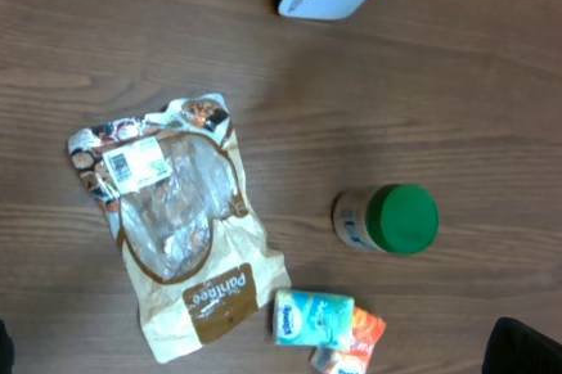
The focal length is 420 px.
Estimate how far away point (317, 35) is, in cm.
45.9
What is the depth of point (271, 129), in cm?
44.0
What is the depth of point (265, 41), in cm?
44.1
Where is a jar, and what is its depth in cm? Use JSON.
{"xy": [386, 216], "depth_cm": 37.7}
